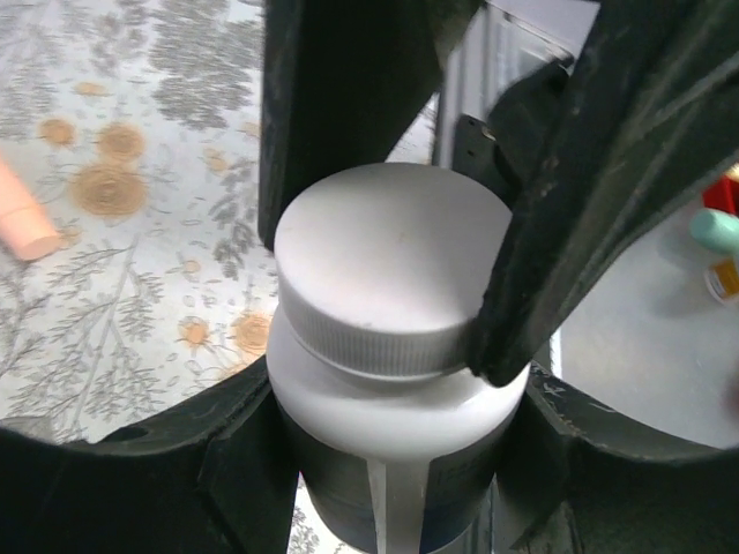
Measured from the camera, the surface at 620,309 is 476 millimetres away.
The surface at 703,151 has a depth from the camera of 75 millimetres.
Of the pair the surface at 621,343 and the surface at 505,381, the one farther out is the surface at 621,343.
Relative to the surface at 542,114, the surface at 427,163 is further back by 133 millimetres.
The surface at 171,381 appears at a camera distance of 318 millimetres.
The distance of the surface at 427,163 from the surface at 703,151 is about 405 millimetres.
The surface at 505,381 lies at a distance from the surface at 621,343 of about 449 millimetres.
